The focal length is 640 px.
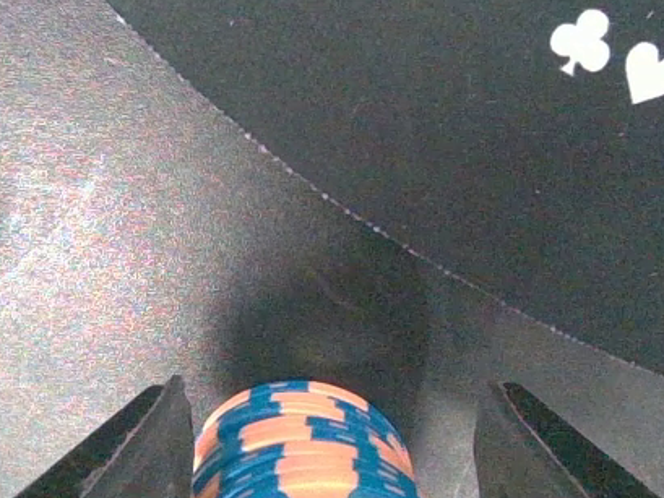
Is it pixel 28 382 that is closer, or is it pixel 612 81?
pixel 612 81

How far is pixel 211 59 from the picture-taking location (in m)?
0.09

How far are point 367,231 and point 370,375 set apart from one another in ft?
0.08

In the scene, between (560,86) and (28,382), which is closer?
(560,86)

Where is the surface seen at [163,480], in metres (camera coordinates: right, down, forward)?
(-0.022, 0.030, 0.083)

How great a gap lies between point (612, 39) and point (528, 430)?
5.5 centimetres

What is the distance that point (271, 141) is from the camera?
9.5 cm

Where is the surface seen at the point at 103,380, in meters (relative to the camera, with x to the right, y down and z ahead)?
(-0.040, 0.023, 0.111)

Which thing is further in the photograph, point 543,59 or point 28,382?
point 28,382

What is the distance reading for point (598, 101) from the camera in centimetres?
9.2

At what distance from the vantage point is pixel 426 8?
0.291 ft

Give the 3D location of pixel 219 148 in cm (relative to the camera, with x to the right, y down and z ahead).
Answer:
(-1.7, -1.6, 9.8)

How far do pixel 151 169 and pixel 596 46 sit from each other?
6.9 cm

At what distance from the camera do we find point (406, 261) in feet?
0.34

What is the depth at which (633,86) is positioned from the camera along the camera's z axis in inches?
3.60

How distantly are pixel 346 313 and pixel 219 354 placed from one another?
23 millimetres

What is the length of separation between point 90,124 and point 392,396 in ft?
0.22

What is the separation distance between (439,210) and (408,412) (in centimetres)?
3.7

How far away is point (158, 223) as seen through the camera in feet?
0.34

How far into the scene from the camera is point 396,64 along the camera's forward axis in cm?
9.1

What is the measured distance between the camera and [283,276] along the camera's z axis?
0.10 meters
